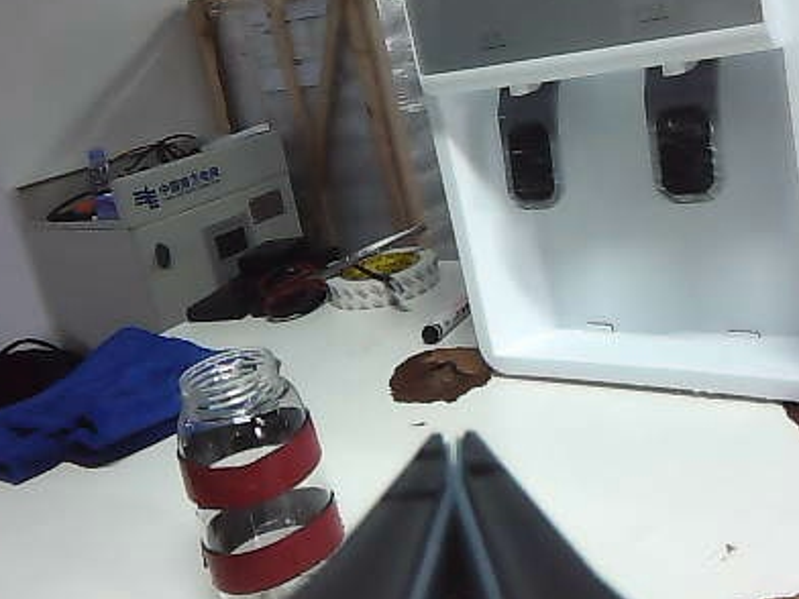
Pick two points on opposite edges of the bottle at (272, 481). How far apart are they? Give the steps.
Physical size ≈ 5.7 cm
Edges: (194, 502), (318, 469)
Size in pixels = √((318 - 194)² + (502 - 469)²) = 128 px
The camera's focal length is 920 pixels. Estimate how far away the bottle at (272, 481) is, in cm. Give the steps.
Depth = focal length × physical size / size in pixels = 920 × 5.7 / 128 = 41.0 cm
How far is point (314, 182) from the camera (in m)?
2.560
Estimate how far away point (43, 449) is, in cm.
69.6
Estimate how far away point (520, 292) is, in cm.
67.6
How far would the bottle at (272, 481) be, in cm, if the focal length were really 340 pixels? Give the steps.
Depth = focal length × physical size / size in pixels = 340 × 5.7 / 128 = 15.1 cm
